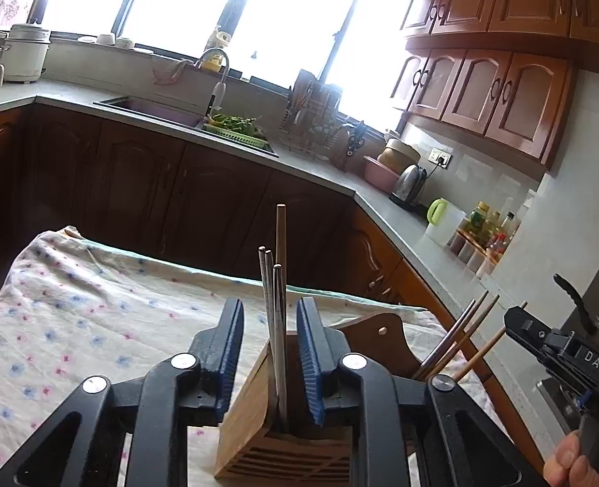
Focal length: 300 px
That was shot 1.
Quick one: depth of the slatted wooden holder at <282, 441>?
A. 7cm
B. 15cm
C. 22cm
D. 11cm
B
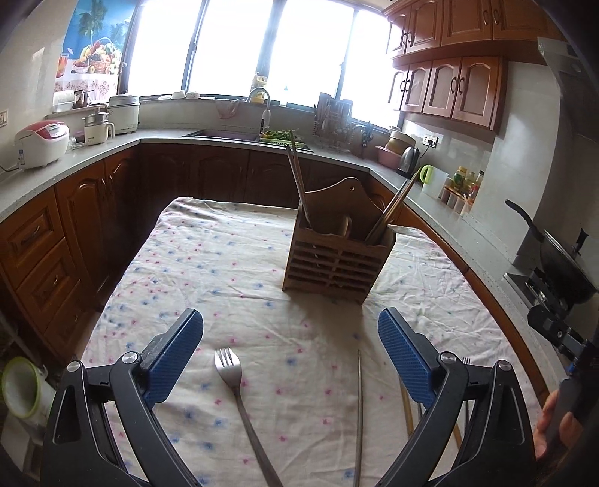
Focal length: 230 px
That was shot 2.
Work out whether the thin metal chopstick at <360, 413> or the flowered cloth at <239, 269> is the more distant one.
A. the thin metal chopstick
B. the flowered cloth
B
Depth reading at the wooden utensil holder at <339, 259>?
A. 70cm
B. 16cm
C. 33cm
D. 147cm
C
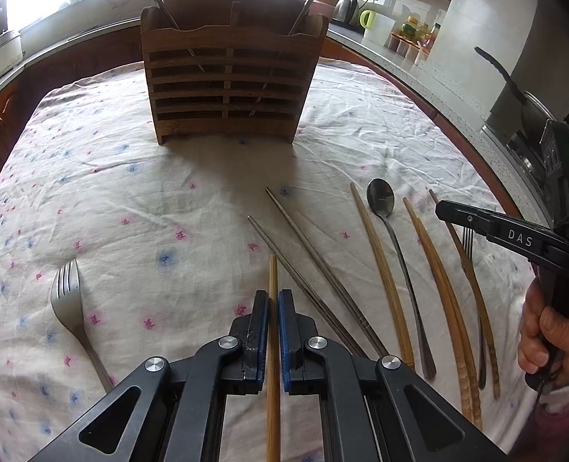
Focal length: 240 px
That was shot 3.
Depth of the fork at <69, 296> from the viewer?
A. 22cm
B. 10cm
B
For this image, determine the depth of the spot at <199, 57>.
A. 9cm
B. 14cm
B
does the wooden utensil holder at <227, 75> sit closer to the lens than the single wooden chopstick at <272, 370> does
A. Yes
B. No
B
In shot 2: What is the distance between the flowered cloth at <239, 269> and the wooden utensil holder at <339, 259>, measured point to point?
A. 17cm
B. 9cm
A
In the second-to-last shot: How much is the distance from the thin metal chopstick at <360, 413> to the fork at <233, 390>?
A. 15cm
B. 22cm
A
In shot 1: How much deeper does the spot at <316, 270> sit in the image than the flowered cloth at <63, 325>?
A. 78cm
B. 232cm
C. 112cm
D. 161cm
C
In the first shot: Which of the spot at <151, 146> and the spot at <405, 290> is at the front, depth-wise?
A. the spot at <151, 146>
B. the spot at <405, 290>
B
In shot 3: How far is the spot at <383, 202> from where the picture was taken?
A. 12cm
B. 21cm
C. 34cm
B
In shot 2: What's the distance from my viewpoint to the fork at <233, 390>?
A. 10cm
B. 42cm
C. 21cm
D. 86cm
C
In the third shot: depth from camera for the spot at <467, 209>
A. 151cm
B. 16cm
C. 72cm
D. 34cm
B
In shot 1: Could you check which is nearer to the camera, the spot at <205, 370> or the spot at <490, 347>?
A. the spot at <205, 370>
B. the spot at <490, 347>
A
